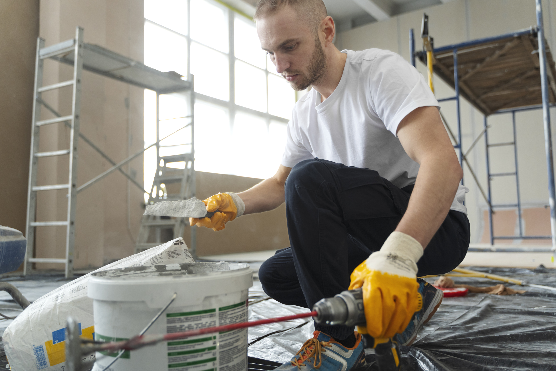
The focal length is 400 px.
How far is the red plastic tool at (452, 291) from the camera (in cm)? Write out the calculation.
Opposite edges: (435, 287), (467, 289)
Real size parallel to the image plane ~ 15.8 cm
Size in the image = sqrt((467 - 435)**2 + (289 - 287)**2) = 32 px
Distance = focal length * real size / size in the image = 400 * 15.8 / 32 = 197.5 cm
